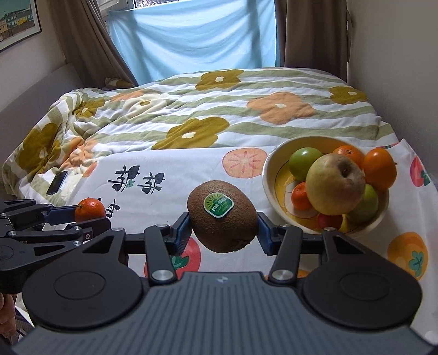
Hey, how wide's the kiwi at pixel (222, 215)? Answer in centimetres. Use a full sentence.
Width-wise, the kiwi at pixel (222, 215) comes in at 4 centimetres.

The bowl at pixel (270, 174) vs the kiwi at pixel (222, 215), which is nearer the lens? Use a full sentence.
The nearer to the camera, of the bowl at pixel (270, 174) and the kiwi at pixel (222, 215), is the kiwi.

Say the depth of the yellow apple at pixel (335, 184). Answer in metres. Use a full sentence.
In this image, the depth of the yellow apple at pixel (335, 184) is roughly 0.19 metres.

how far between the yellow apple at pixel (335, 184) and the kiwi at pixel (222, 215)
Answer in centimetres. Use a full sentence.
The Euclidean distance from the yellow apple at pixel (335, 184) to the kiwi at pixel (222, 215) measures 13 centimetres.

